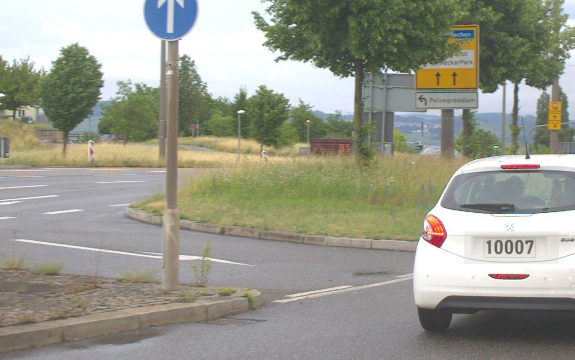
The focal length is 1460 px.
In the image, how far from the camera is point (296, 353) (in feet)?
36.5

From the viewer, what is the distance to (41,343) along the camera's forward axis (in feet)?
36.1

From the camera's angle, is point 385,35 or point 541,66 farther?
point 541,66

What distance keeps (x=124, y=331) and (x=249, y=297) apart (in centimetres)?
236

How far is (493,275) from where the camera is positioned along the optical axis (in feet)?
35.7

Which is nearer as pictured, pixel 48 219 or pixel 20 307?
pixel 20 307

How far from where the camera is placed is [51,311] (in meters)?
12.2

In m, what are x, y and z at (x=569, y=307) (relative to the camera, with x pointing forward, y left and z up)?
(10.75, -2.06, -0.92)

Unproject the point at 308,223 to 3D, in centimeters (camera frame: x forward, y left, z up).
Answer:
(2443, -35, -72)

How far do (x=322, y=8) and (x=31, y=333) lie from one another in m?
24.2

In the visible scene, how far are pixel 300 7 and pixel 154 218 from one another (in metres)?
10.2

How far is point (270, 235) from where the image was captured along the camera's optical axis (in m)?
23.7

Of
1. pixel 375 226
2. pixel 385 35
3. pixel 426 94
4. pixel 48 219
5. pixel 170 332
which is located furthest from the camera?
pixel 426 94

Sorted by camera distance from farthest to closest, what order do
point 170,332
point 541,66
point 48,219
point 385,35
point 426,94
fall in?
point 541,66 > point 426,94 > point 385,35 > point 48,219 > point 170,332

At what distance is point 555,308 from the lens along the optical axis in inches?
424

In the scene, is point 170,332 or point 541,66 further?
point 541,66

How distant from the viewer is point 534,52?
48.3 m

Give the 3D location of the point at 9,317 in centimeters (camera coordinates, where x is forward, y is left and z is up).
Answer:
(1162, 222, -109)

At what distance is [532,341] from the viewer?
11606 millimetres

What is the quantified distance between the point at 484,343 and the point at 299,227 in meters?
12.7

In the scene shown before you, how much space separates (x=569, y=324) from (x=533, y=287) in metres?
0.83

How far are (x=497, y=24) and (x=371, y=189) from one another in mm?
18442

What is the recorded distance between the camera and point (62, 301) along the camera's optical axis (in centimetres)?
1299
